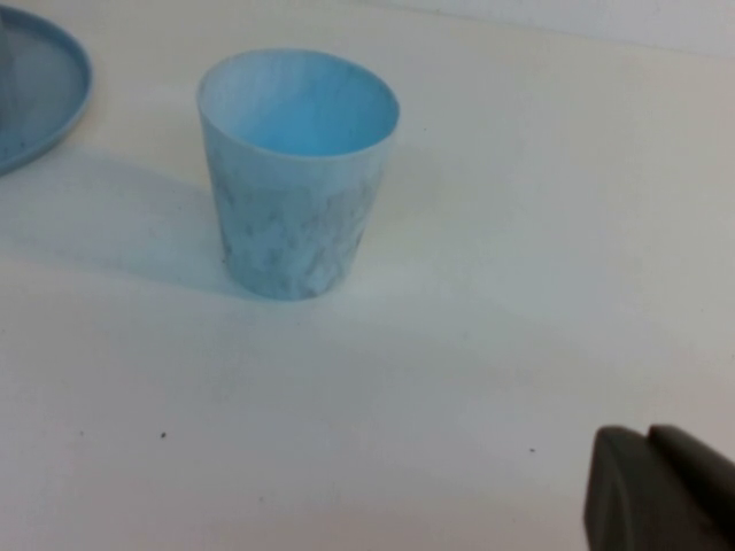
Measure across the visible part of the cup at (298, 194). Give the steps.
Actual span ≈ 10.9 cm
Endpoints: (298, 49), (298, 300)
Span in pixels = 300 - 49 = 251 px
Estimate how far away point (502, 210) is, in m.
0.39
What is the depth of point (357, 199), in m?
0.28
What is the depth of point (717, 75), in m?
0.55
